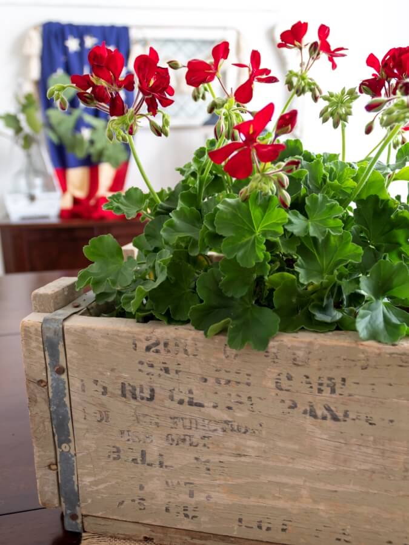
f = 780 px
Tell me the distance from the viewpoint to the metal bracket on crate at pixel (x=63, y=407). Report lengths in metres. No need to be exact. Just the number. 0.76
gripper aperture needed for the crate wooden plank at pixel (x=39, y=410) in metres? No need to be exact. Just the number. 0.02
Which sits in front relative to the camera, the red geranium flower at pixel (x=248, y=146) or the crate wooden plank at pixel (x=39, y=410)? red geranium flower
